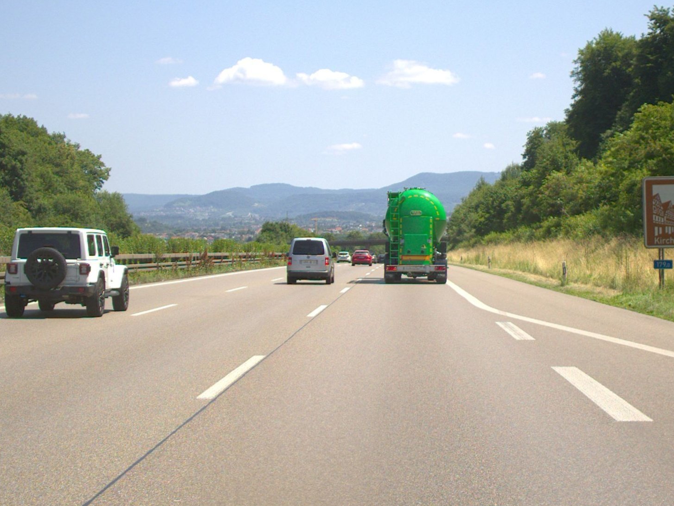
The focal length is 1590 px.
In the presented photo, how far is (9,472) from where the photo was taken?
1063cm

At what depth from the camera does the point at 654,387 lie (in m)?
16.8

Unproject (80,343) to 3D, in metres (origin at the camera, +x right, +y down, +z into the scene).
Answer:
(-3.85, 1.35, 23.97)

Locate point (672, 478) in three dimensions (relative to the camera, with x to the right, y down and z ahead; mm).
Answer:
(2199, 1468, 10363)

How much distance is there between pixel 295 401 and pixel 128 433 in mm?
2896

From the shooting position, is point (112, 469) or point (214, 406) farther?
point (214, 406)

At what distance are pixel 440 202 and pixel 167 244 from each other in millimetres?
13428

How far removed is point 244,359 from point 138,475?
34.7ft

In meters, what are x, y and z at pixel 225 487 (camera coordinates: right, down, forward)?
(-0.70, 1.46, 9.95)

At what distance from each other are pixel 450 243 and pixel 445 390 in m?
47.7

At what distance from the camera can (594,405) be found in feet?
48.6

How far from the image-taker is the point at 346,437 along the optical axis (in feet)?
41.4

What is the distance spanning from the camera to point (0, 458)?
37.1 feet

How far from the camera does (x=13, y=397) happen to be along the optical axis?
15641mm

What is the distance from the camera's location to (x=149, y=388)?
16.8 meters

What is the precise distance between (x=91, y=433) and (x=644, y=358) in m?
10.5

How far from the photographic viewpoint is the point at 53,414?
1446 centimetres

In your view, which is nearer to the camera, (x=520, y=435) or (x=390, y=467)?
(x=390, y=467)

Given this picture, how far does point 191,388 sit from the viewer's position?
55.2 ft

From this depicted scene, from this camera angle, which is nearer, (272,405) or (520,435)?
(520,435)

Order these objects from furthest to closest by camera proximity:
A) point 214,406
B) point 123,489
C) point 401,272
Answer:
point 401,272 → point 214,406 → point 123,489

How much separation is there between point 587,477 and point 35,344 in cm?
1466

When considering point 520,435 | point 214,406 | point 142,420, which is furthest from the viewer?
point 214,406
